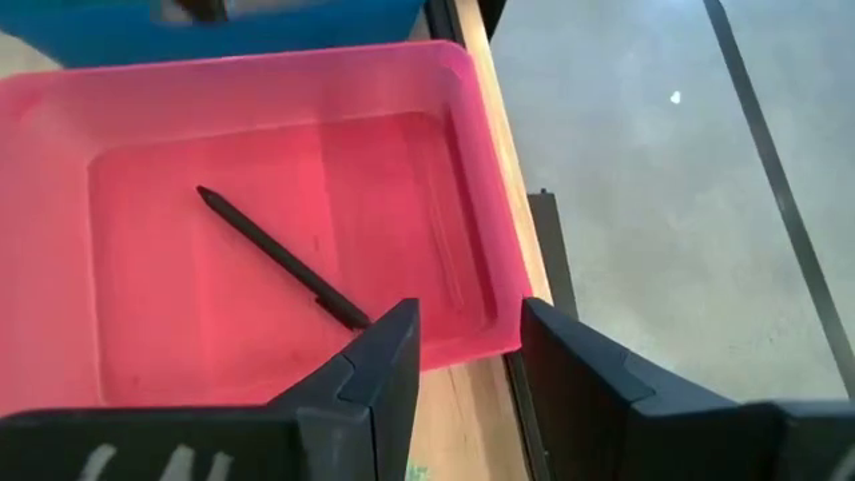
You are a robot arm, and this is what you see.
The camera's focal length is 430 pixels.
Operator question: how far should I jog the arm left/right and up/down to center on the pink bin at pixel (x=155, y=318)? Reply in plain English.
In the wrist camera view, aligning the jaws with the pink bin takes a move of 7.2 in to the left and 3.2 in down.

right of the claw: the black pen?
no

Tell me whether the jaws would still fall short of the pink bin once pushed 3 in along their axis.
yes

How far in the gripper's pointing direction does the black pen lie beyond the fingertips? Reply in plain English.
The forward distance from the fingertips along the approach axis to the black pen is 5.8 in.

